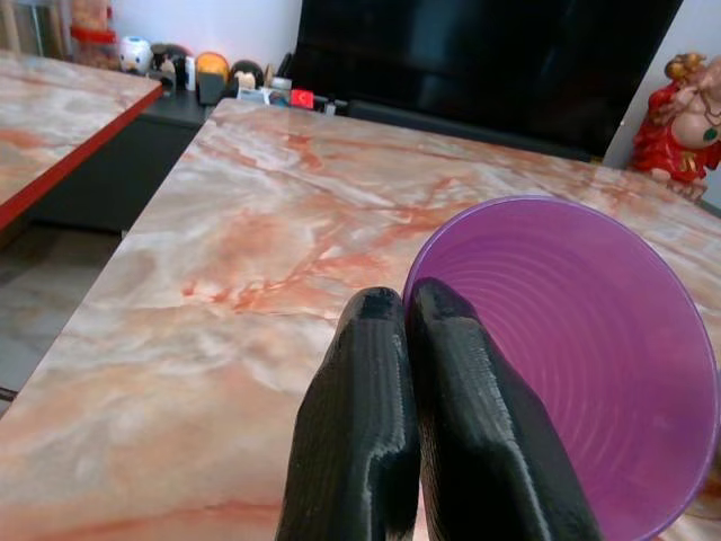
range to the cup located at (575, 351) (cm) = 13.0
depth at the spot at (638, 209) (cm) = 74.2
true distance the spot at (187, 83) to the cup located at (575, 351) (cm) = 144.6
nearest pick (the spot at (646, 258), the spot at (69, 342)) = spot at (646, 258)
